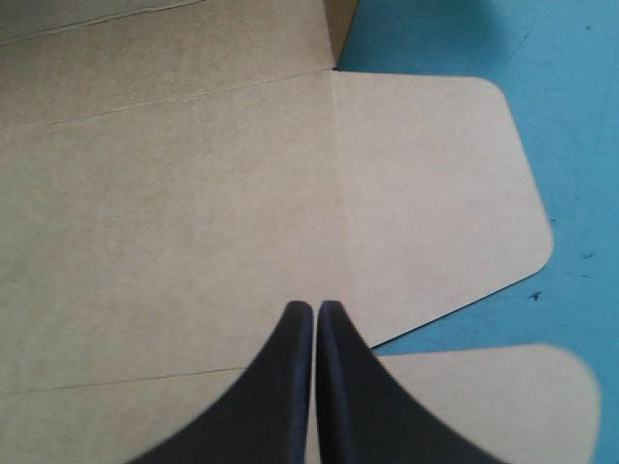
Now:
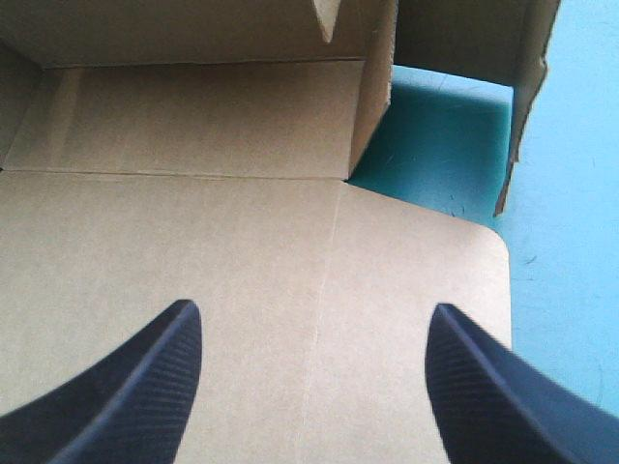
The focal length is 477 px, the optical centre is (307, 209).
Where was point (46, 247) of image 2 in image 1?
[66, 166]
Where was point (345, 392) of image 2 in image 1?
hidden
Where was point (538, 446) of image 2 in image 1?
on the gripper
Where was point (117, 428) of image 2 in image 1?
on the gripper
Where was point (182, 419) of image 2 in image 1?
on the gripper
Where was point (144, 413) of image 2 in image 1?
on the gripper
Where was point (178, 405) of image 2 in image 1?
on the gripper
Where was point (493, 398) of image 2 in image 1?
on the gripper
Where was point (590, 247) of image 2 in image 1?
out of view
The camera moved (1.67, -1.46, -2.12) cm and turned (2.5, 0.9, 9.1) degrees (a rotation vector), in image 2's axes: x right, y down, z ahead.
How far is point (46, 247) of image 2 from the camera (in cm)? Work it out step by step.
Match in image 1: (66, 166)
Lens distortion: small
Without the rotation = (66, 166) rotated by (-2.5, -0.9, -9.1) degrees = (55, 226)
Disparity in y = 226 - 247 = -21 px
Pixels from centre = 226 - 209 = 17 px
Depth = (focal length * move down - pixels from centre * move ahead) / disparity = (477 * (-1.46) - 17 * (-2.12)) / (-21) = (-696.42 - (-36.04)) / (-21) = -660.38 / (-21) = 31.4 cm
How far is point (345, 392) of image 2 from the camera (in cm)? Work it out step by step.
Match in image 1: hidden, so can't triangulate
Estimated depth ~ 24.2 cm
